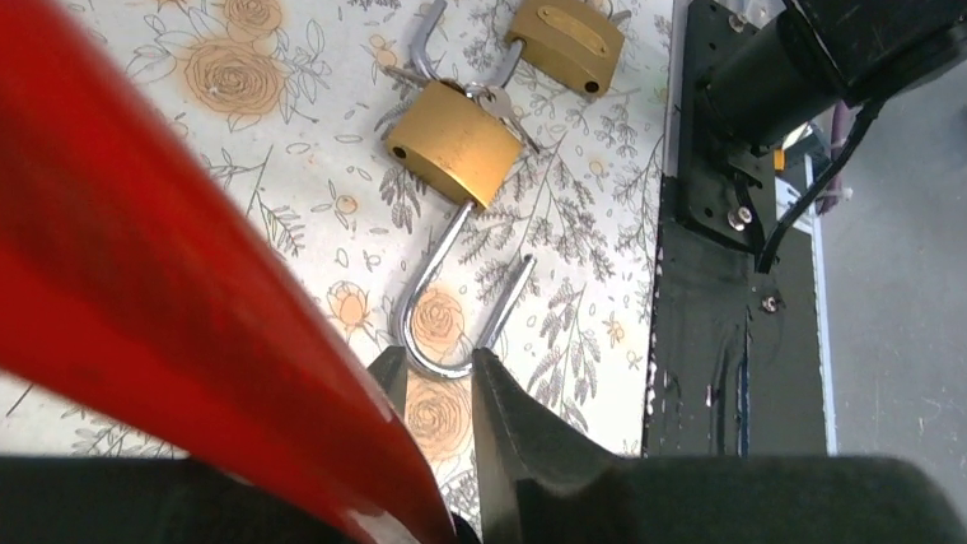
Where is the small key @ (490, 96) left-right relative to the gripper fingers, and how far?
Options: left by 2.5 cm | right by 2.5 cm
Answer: right by 2.5 cm
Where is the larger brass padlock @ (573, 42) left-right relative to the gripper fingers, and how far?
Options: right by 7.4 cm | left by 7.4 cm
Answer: right by 7.4 cm
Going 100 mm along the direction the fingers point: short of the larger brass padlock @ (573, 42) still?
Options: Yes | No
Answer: Yes
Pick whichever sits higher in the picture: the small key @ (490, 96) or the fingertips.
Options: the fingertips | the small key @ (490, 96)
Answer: the small key @ (490, 96)
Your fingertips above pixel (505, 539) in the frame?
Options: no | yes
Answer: yes
